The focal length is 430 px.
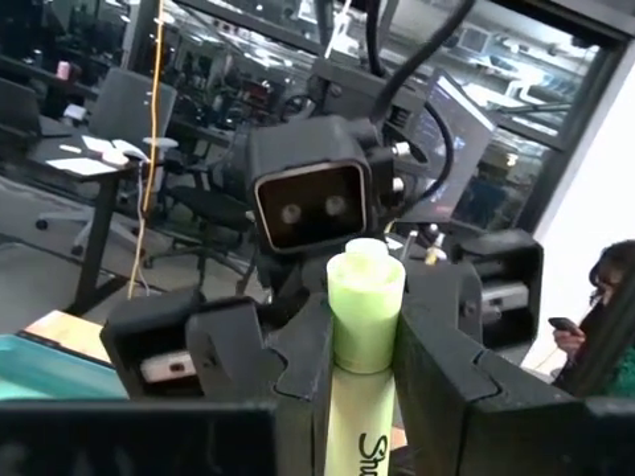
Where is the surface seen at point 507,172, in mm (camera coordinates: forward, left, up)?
(3274, -1465, 504)

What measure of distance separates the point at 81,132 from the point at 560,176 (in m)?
3.164

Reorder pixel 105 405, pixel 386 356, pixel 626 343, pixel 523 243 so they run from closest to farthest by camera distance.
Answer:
pixel 105 405, pixel 386 356, pixel 523 243, pixel 626 343

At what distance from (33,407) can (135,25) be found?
12.271 feet

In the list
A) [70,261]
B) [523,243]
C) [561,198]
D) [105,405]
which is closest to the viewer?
[105,405]

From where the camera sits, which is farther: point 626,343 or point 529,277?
point 626,343

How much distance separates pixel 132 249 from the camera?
9.171ft

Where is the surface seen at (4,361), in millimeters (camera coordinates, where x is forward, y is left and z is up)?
(555, 406, -161)

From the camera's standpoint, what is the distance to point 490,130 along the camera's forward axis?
53.13 inches

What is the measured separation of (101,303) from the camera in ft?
7.142

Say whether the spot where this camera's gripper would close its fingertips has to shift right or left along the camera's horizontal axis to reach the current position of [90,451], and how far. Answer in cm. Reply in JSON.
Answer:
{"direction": "left", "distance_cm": 3.0}

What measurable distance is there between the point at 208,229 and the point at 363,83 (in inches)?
112.36

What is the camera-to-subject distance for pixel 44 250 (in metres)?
2.498

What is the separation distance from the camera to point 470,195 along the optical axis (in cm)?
335.2

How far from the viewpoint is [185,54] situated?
3.272 meters

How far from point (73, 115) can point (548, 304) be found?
343.9 centimetres

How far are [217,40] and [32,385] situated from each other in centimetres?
318.9

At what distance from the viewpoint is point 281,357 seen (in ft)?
0.232

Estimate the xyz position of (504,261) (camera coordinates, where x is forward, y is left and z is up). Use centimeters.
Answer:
(18.9, -8.4, -1.0)

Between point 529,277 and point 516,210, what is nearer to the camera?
point 529,277

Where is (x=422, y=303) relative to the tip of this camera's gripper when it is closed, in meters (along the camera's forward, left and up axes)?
(0.058, -0.029, -0.006)

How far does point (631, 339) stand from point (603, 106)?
308.9 cm

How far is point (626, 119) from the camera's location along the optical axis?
2713mm

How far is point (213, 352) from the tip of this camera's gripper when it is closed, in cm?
8.1

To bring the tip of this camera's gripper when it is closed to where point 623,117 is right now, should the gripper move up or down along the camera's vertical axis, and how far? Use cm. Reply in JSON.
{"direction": "up", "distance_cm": 80.4}

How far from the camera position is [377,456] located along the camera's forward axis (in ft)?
0.351

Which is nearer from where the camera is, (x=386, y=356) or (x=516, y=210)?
(x=386, y=356)
